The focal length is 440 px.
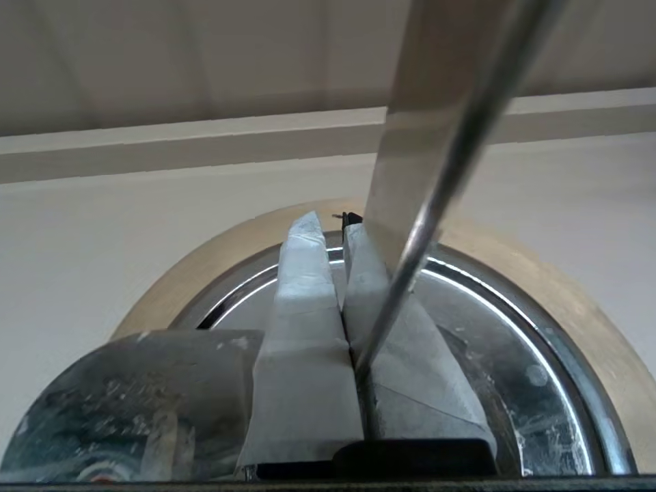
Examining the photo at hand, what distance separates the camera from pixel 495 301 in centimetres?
24.7

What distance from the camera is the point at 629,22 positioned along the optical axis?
0.261 meters

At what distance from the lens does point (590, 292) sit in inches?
10.08

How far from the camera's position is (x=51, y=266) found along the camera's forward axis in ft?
0.806

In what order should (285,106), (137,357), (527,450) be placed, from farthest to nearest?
(285,106) > (527,450) > (137,357)

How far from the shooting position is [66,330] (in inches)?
9.01

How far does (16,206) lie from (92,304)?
0.295 feet

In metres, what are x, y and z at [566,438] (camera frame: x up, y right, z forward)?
(-0.090, 0.112, 0.212)

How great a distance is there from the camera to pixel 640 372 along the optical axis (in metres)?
0.233

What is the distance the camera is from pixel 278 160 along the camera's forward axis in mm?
294

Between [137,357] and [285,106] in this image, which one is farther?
[285,106]

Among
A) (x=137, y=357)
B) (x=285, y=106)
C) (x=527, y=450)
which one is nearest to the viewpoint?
(x=137, y=357)

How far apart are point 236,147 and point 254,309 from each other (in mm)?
108

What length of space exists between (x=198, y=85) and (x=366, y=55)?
0.099m

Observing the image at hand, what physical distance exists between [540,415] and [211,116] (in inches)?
9.78

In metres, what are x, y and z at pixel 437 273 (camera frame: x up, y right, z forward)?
(-0.015, 0.061, 0.251)

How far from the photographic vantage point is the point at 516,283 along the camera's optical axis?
9.92 inches

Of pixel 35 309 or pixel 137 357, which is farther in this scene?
pixel 35 309

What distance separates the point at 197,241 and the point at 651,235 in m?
0.275

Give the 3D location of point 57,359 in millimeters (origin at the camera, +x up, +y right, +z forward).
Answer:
(-59, -142, 221)

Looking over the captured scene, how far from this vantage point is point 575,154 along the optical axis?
30.8cm

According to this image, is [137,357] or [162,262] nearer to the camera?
[137,357]
